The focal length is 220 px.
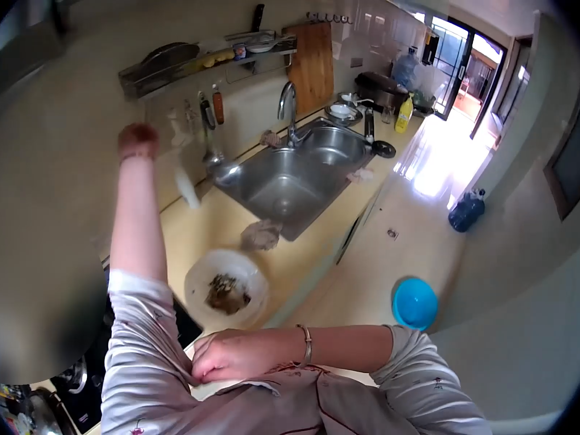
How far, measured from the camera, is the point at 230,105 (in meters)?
0.804

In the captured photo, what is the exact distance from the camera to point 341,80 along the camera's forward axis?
164.3 centimetres

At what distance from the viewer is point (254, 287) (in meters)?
0.491

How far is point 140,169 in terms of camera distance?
27.7 centimetres

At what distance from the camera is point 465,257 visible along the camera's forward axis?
1.395 meters

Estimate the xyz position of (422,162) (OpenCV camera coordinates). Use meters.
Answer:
(2.954, -1.216, 4.255)

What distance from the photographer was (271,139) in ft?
3.391

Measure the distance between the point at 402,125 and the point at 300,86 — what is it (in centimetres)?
64.1

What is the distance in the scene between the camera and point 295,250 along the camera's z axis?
705 millimetres

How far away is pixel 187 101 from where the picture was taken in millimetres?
475

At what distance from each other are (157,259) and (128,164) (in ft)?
0.498

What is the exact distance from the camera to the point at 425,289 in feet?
4.200

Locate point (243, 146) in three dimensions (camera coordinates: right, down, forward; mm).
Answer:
(-218, -342, 1020)

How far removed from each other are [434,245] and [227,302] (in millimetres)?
1705

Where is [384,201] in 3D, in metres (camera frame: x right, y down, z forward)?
(0.866, -0.152, 1.931)
